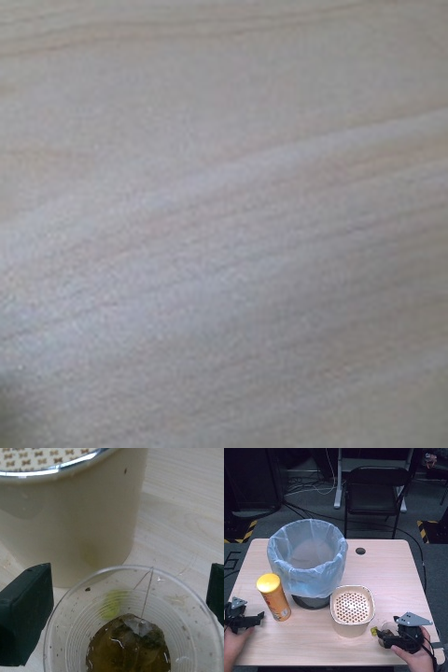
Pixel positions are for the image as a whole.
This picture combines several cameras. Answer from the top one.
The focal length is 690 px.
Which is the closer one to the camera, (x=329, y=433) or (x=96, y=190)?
(x=329, y=433)

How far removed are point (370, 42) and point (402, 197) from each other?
0.122ft

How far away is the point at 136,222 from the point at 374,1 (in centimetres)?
7.1

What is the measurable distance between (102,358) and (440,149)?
0.070 metres

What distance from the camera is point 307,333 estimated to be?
0.106 metres

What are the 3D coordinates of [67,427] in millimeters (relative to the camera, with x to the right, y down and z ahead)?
(-23, 30, 97)

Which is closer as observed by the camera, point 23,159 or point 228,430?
point 228,430

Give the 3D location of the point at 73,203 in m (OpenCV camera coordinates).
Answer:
(-0.026, -0.003, 0.118)

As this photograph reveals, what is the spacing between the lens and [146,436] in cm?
9.6

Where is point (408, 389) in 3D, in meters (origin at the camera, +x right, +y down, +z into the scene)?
(0.028, 0.025, 0.101)

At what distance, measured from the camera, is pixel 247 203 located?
0.389ft

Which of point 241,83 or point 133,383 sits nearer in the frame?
point 133,383

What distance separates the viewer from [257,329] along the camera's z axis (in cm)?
10.6

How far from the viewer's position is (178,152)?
0.124 meters

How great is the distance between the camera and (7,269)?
0.363 ft

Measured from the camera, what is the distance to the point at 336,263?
11.3cm

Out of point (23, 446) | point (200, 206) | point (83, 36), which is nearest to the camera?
point (23, 446)

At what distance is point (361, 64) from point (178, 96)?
36 millimetres

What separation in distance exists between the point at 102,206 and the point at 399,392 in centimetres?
5.7

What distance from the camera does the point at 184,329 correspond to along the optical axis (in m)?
0.106

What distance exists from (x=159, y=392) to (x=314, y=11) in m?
0.086

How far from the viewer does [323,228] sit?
0.116 metres

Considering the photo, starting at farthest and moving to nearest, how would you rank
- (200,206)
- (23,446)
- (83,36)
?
1. (83,36)
2. (200,206)
3. (23,446)
